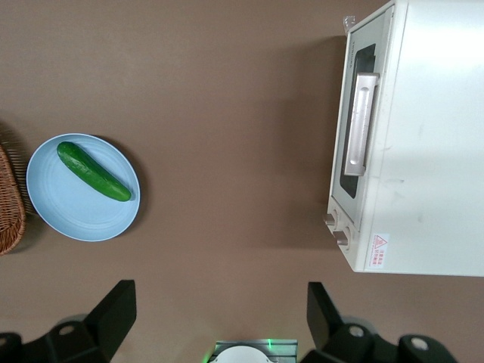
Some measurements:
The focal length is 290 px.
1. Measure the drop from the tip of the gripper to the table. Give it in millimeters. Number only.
438
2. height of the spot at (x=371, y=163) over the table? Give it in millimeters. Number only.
203
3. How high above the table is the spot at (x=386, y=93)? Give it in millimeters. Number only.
207
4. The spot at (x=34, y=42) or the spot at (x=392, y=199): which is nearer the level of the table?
spot at (x=34, y=42)
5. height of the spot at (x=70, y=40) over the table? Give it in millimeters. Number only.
0
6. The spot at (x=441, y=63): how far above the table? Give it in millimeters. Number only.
211
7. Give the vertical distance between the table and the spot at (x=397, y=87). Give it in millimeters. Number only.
209
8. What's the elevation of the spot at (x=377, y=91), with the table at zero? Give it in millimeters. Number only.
194
